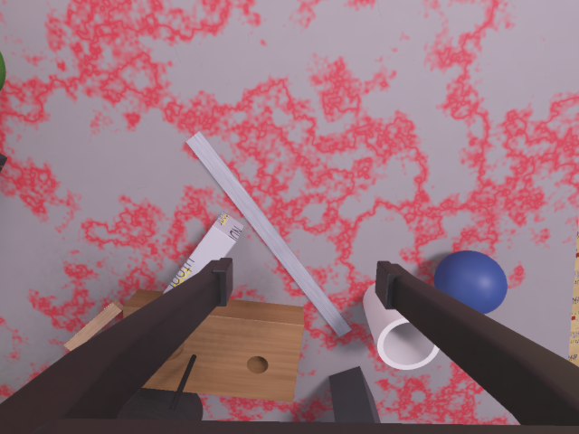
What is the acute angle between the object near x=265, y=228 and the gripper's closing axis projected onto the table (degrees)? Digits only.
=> 53
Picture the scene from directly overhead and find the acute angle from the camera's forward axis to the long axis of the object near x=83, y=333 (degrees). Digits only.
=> 47
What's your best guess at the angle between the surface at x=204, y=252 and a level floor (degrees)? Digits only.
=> 0
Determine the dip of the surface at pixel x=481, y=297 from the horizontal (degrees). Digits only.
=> 9
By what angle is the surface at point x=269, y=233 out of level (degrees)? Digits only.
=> 0
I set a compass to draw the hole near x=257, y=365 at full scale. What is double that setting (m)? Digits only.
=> 0.021
